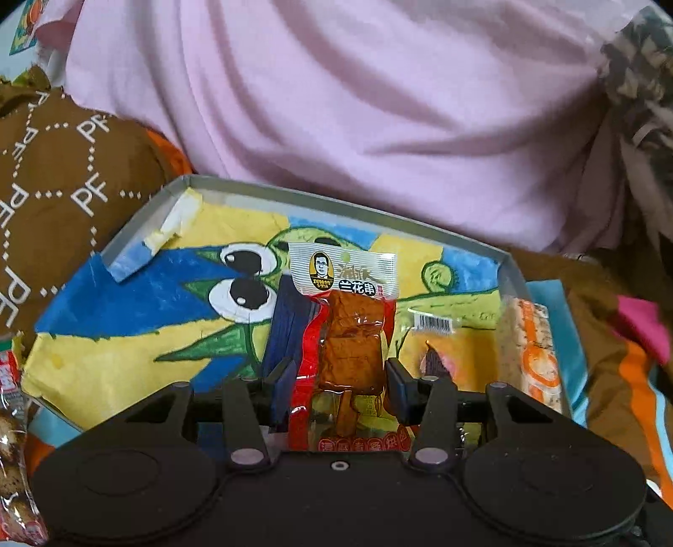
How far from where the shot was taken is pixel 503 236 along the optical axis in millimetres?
330

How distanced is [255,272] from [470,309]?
0.191 meters

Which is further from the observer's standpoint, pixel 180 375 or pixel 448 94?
pixel 448 94

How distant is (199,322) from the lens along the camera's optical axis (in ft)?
0.667

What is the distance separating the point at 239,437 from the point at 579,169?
1.711 feet

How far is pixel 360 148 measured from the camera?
0.998 ft

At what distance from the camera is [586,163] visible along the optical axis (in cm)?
34.0

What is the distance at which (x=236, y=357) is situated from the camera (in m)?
0.192

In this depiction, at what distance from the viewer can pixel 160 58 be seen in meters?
0.227

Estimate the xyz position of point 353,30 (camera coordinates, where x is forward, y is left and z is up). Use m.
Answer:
(0.258, -0.014, 0.286)

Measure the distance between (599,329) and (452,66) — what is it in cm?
32.2

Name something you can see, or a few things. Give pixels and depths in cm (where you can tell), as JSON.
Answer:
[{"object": "dark snack", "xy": [433, 364], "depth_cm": 21.6}, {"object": "brown patterned fabric", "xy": [55, 168]}, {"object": "pink cloth", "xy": [358, 105], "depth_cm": 29.7}, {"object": "shallow grey tray", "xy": [295, 198], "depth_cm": 29.3}, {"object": "biscuit bar", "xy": [532, 349], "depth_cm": 16.7}]

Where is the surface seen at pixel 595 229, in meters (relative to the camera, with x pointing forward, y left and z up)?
(0.333, -0.366, 0.088)

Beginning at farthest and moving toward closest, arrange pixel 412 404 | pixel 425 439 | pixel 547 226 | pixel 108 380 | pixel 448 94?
1. pixel 547 226
2. pixel 448 94
3. pixel 108 380
4. pixel 412 404
5. pixel 425 439

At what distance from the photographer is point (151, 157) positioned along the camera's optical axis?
0.761 feet

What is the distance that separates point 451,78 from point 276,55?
0.197 m

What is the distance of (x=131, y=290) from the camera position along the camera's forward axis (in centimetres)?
20.3

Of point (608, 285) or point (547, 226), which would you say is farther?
point (547, 226)
